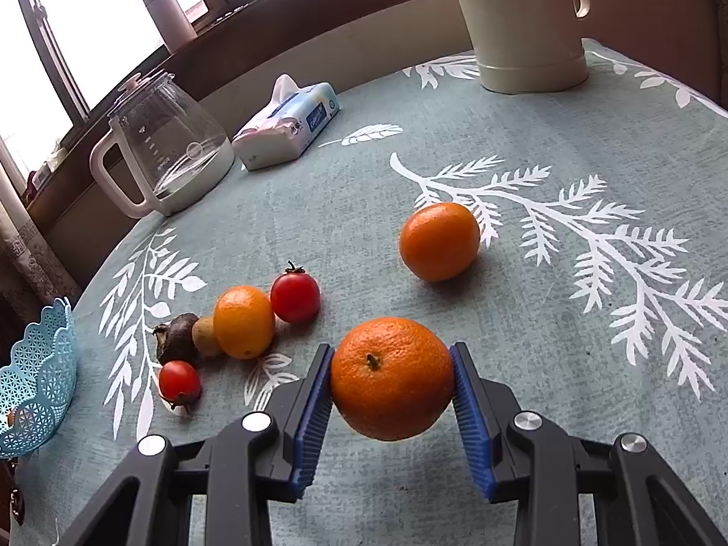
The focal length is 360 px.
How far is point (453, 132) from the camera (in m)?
0.288
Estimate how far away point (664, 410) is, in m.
0.097
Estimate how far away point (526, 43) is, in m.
0.285
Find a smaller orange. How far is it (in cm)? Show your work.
Location: (439, 240)
Edges: (401, 254), (478, 229)
Apparent span = sqrt((478 - 401)^2 + (254 - 229)^2) = 81 px
True span ≈ 4.0 cm
Depth = focal length * true span / apparent span = 360 * 4.0 / 81 = 17.8 cm
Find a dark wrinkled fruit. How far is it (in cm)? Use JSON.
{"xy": [175, 335], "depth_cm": 19.8}
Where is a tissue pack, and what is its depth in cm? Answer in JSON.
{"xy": [285, 132], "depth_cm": 37.1}
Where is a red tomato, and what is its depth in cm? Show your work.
Location: (295, 293)
Edges: (275, 281), (317, 312)
Apparent span = sqrt((317 - 275)^2 + (312 - 281)^2) = 52 px
True span ≈ 3.0 cm
Depth = focal length * true span / apparent span = 360 * 3.0 / 52 = 20.8 cm
